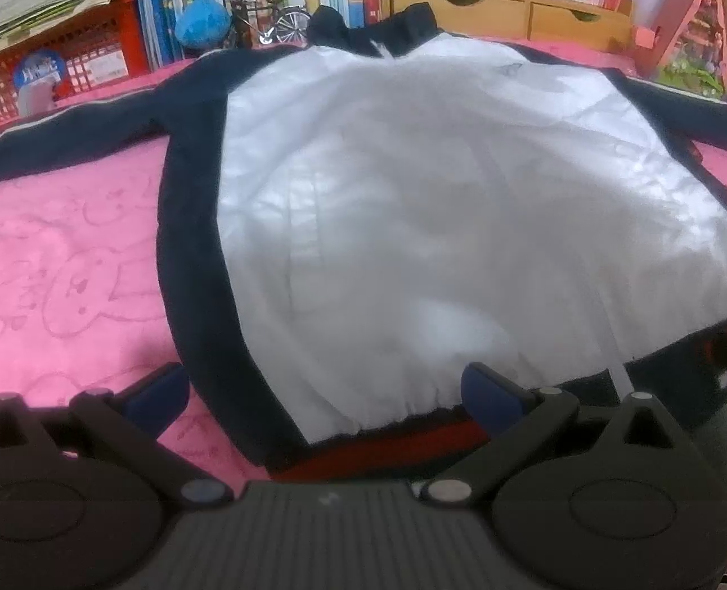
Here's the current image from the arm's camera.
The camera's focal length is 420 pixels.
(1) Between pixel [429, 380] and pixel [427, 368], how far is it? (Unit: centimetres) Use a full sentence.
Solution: The Euclidean distance from pixel [427, 368] to pixel [429, 380] measures 0.5 cm.
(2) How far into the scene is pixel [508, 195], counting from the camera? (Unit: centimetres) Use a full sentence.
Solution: By my estimate, pixel [508, 195] is 25.8 cm from the camera.
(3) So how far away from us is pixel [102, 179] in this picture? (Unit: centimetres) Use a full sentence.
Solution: From where the picture was taken, pixel [102, 179] is about 30.4 cm away.
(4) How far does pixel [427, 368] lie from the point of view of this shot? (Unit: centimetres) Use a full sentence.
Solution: Seen from the camera, pixel [427, 368] lies at a depth of 17.3 cm.
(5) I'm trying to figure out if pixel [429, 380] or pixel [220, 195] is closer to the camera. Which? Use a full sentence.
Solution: Comparing pixel [429, 380] with pixel [220, 195], the nearer to the camera is pixel [429, 380].
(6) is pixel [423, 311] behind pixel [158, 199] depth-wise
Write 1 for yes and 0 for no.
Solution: 0
